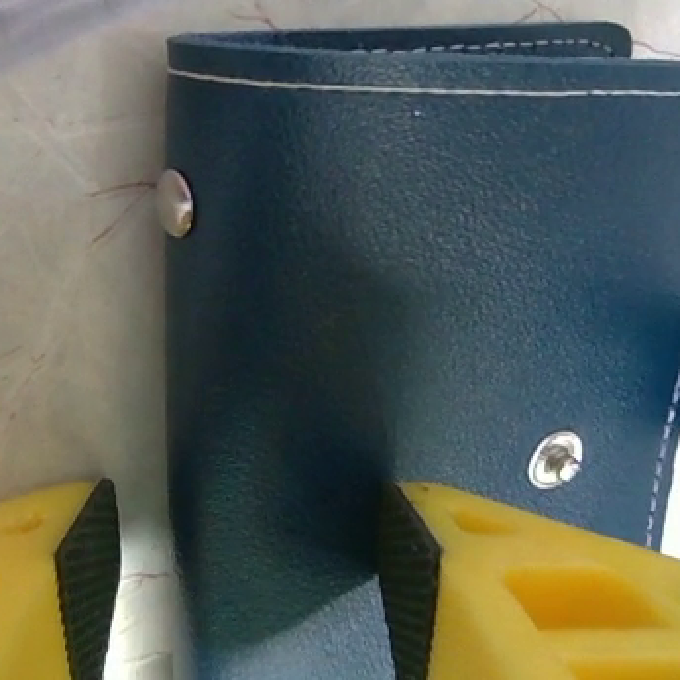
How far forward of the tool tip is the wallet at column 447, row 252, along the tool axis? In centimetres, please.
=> 0.5cm
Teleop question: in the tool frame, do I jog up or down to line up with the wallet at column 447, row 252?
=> up
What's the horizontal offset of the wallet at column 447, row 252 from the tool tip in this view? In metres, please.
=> right: 0.021m
